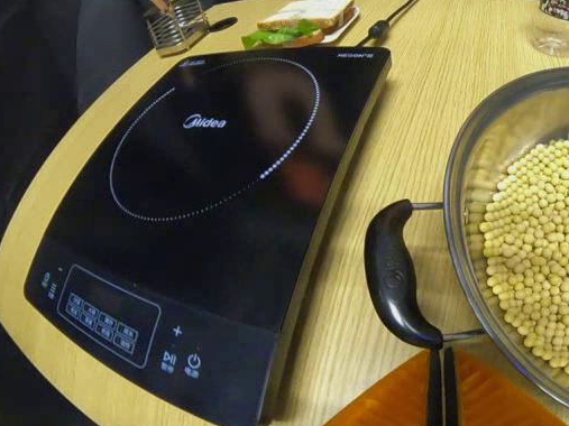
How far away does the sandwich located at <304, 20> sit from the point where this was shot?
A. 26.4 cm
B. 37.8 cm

B

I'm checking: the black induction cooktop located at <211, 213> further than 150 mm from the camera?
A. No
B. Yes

B

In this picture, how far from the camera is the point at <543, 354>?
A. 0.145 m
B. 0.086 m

A

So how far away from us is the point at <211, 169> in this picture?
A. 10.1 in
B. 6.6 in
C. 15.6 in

A

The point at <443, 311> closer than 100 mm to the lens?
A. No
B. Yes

A

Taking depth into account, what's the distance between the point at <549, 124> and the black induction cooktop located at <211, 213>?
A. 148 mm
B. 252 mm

B

